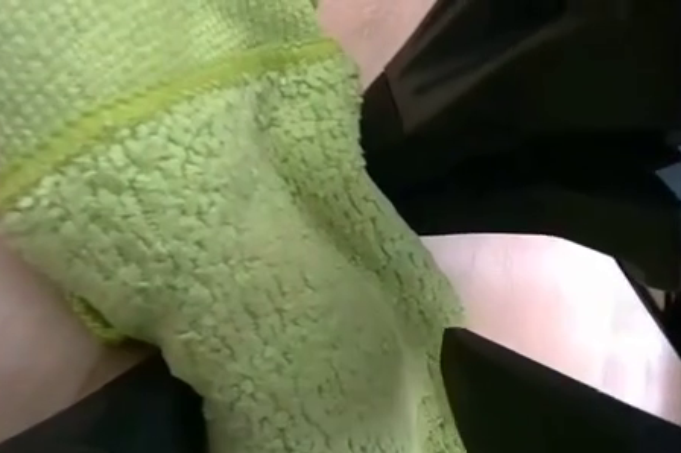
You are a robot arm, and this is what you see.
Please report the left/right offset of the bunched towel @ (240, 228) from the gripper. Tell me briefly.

Looks like 1.6 centimeters left.

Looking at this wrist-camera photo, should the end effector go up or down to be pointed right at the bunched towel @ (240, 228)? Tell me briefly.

Go up to aim at the bunched towel @ (240, 228).

